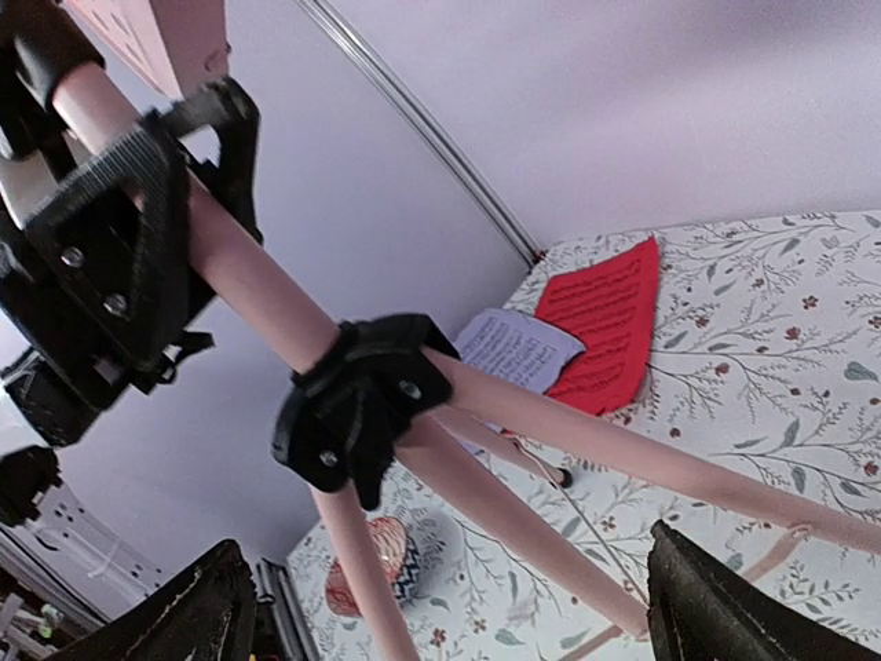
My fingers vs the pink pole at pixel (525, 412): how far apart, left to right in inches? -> 0.9 inches right
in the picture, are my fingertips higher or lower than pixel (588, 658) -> higher
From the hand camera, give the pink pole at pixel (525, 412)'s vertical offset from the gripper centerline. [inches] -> 0.5 inches up
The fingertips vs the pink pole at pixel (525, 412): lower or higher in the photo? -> lower
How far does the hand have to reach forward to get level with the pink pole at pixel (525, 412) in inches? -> roughly 1.7 inches
